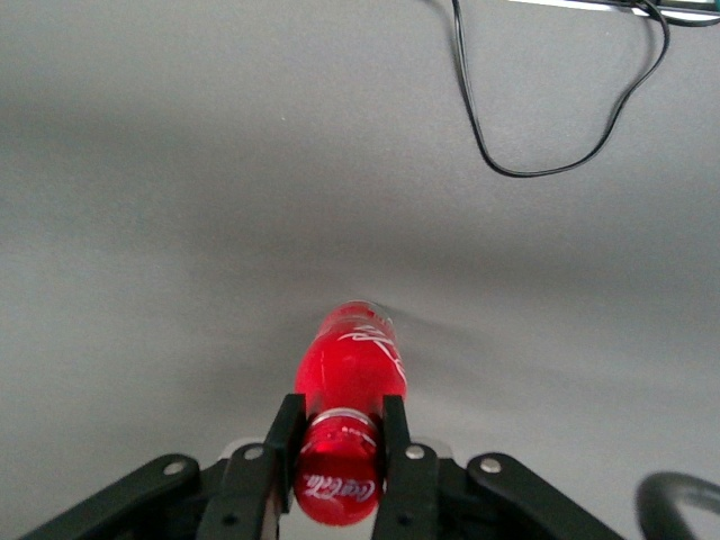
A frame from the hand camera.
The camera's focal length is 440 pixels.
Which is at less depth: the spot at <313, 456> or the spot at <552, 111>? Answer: the spot at <313, 456>
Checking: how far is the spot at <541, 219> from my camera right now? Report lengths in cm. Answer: around 29.7 cm
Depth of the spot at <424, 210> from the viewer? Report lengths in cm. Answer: around 29.6 cm
